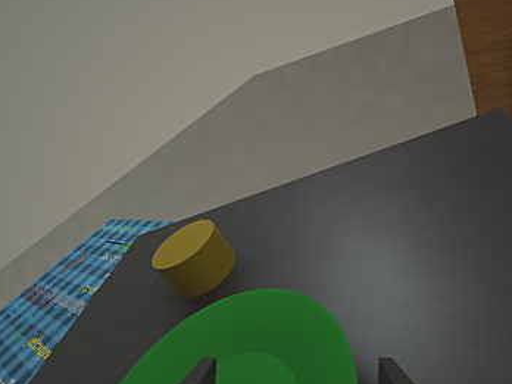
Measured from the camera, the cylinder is 0.288 m away.
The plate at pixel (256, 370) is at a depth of 0.212 m.
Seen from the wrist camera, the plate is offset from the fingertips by 0.023 m to the left.
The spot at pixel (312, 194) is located 0.209 m from the end effector's fingertips.
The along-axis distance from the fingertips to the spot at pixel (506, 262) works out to 0.032 m.
